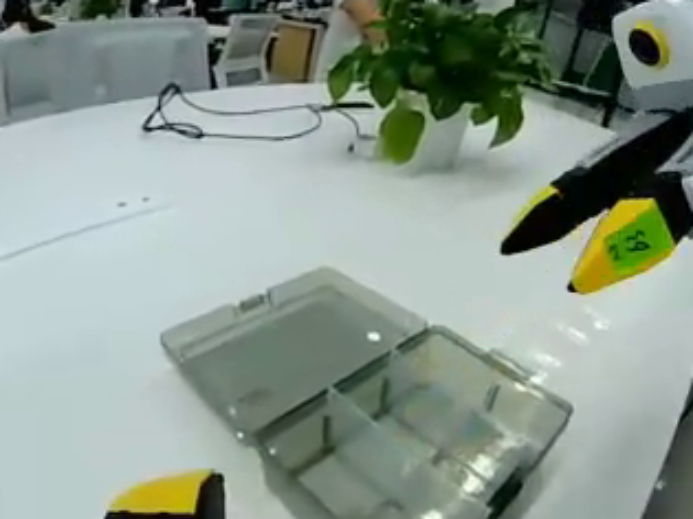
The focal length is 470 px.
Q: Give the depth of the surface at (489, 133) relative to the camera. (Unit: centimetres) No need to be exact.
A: Around 109cm.
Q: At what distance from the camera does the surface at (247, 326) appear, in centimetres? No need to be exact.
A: It's roughly 34cm from the lens.
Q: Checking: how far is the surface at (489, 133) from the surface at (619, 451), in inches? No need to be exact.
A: They're about 37in apart.
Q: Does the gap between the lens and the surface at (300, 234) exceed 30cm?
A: Yep
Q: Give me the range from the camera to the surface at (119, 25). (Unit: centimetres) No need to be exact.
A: That's 101cm.
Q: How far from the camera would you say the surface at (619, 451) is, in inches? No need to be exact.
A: I'd estimate 11in.
